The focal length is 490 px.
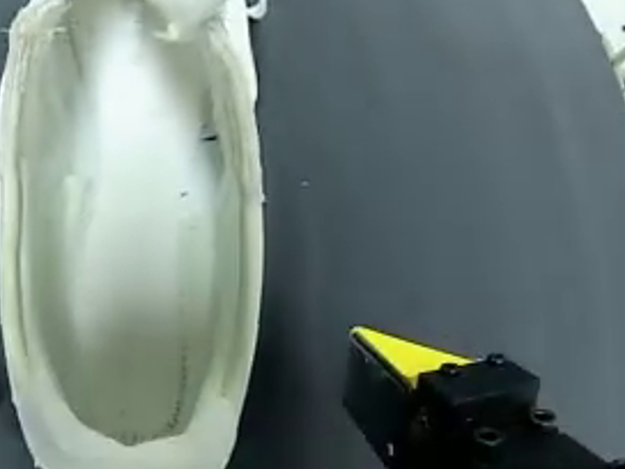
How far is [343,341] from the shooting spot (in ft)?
0.751

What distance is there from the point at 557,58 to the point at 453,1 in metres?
0.110

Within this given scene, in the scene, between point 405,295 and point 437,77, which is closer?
point 405,295

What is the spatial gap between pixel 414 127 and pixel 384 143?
2.5 cm

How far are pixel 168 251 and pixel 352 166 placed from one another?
0.354ft

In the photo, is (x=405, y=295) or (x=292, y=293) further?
(x=405, y=295)

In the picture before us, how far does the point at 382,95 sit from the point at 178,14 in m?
0.161

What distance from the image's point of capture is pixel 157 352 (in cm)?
18.8

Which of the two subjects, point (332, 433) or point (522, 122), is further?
point (522, 122)

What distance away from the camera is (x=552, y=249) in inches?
11.61

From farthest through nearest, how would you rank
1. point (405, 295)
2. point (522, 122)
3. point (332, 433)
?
point (522, 122) → point (405, 295) → point (332, 433)

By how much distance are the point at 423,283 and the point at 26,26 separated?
8.52 inches

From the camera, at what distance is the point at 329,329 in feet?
0.747

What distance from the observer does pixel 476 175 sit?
282 millimetres

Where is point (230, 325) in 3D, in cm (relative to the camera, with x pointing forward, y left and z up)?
(12.4, 2.0, -2.4)

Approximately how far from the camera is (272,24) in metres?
0.255

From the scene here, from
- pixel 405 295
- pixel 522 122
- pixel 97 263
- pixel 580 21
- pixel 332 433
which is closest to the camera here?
pixel 97 263

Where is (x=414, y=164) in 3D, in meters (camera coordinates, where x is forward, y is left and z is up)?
(0.266, -0.058, 0.037)

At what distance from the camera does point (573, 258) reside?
0.301 meters

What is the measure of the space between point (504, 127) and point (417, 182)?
90 mm

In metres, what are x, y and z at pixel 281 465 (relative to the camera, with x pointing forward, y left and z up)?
(0.206, 0.008, -0.106)

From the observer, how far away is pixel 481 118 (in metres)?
0.295

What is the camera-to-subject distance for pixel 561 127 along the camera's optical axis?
0.328 m
